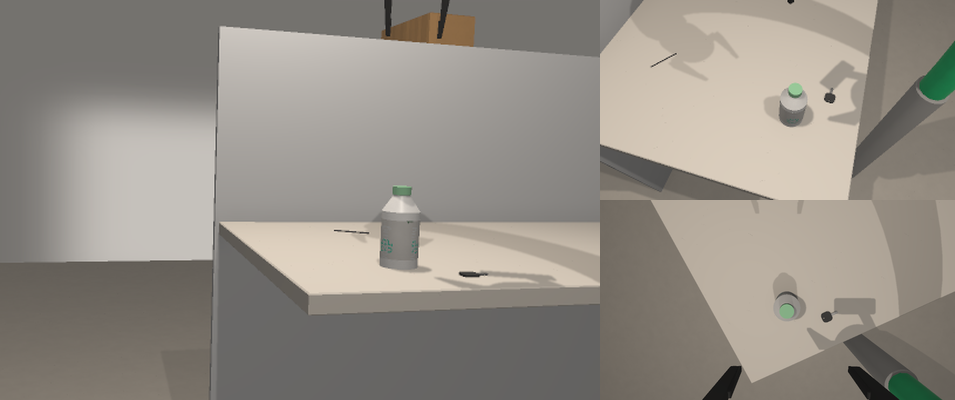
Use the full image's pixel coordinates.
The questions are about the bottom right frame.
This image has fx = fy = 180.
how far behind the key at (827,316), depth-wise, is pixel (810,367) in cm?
88.2
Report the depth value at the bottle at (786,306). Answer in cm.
35.6
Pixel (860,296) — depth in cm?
47.2
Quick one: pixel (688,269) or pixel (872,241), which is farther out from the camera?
pixel (688,269)
